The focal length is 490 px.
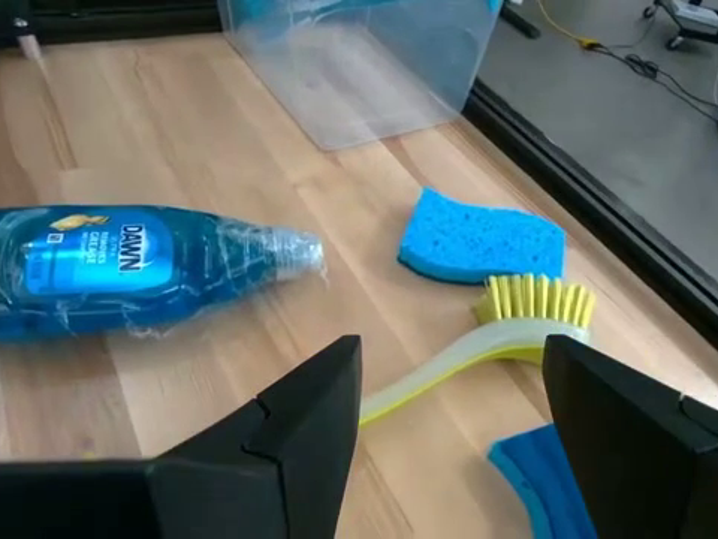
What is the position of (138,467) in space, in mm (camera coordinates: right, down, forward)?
(-16, 15, 38)

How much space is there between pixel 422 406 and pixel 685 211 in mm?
2116

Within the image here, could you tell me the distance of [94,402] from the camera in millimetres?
238

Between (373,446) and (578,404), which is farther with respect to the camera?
(373,446)

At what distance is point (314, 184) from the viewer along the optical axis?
35.7cm

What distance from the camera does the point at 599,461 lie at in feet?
0.254

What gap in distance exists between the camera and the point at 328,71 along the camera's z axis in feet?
1.115

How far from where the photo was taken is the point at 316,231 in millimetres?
326

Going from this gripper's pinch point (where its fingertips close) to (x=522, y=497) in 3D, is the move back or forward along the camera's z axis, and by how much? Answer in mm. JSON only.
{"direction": "forward", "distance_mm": 111}

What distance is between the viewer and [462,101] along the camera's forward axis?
1.367 feet

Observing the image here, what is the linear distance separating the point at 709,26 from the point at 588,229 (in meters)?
3.586

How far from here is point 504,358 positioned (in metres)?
0.271

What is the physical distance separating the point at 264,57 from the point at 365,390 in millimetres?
290

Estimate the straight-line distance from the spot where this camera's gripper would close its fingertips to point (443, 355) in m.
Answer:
0.146

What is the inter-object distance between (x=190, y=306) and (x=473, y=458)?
15.9 centimetres

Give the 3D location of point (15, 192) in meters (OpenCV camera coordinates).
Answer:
(-0.210, -0.047, 0.323)

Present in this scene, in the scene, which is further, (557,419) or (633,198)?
(633,198)

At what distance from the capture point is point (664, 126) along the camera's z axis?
2317 mm

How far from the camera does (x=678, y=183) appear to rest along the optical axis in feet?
6.572

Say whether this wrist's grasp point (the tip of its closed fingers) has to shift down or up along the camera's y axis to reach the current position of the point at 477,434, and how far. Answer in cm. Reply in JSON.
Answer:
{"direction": "down", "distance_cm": 6.5}

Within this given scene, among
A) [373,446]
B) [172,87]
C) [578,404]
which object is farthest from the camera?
[172,87]

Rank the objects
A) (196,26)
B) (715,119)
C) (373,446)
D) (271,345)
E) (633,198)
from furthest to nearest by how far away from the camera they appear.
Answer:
(715,119), (633,198), (196,26), (271,345), (373,446)

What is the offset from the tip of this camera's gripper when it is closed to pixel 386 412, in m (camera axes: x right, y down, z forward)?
(-0.009, 0.053, 0.137)

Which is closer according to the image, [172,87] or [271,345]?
[271,345]

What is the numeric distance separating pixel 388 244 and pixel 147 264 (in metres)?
0.145

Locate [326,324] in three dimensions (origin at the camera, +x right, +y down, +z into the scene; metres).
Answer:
(-0.017, 0.031, 0.278)

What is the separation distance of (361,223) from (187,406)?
15.9 cm
